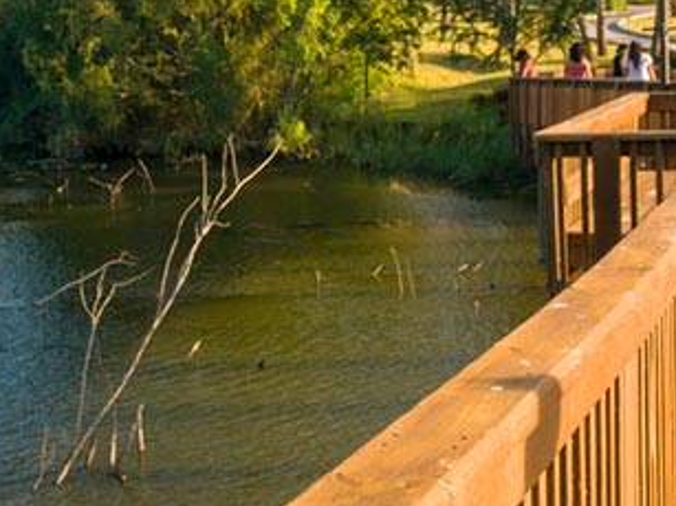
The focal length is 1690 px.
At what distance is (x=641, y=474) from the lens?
4362mm

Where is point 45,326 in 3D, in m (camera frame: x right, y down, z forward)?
(-3.84, 0.96, 22.35)

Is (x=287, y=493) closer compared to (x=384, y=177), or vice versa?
(x=287, y=493)

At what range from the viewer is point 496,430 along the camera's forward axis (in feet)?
8.51

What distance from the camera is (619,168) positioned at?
969 centimetres

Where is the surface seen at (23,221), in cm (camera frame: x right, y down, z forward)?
(-606, -62, 3267)

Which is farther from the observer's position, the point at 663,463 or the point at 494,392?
the point at 663,463

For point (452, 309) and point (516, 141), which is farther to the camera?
point (516, 141)

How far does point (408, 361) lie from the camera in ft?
64.3

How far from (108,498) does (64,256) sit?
13.8 metres

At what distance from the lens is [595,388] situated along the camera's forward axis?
345 centimetres

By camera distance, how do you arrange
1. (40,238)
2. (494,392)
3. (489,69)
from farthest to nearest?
(489,69), (40,238), (494,392)

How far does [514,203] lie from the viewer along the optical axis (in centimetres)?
3383

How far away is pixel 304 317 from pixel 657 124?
828 centimetres

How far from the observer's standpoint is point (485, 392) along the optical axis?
2.82 m

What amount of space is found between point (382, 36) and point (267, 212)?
12679mm

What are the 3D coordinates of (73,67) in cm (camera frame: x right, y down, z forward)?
(-707, -498, 4521)

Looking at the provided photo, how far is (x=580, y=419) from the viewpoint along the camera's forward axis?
3.31m

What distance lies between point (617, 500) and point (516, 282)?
2072 centimetres

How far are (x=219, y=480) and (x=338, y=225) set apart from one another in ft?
53.5

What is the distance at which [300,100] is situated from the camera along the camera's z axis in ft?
145

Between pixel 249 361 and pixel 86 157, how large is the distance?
25.8 metres

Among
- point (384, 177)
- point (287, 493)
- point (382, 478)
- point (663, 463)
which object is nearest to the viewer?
point (382, 478)
